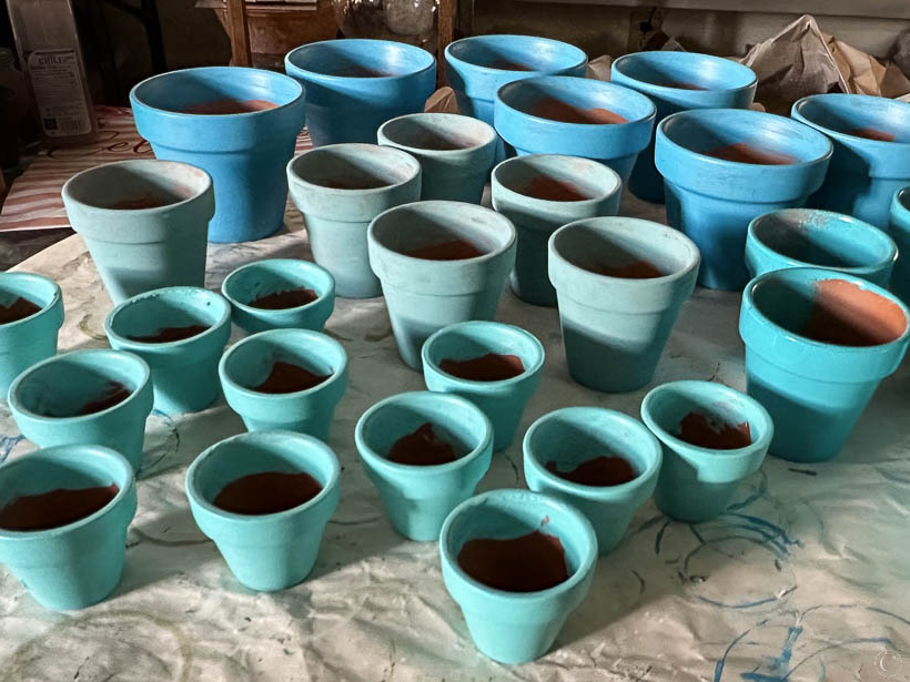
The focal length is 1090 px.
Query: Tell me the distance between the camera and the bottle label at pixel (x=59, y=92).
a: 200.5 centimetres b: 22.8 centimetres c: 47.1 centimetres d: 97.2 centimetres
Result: d: 97.2 centimetres
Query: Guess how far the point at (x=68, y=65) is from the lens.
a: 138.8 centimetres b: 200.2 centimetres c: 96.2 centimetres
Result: c: 96.2 centimetres
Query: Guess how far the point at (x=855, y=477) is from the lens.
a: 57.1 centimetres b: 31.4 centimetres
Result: a: 57.1 centimetres
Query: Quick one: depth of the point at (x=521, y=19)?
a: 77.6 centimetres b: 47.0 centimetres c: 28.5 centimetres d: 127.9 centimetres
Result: d: 127.9 centimetres
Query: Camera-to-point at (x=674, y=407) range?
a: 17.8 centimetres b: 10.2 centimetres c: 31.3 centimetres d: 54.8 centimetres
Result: d: 54.8 centimetres
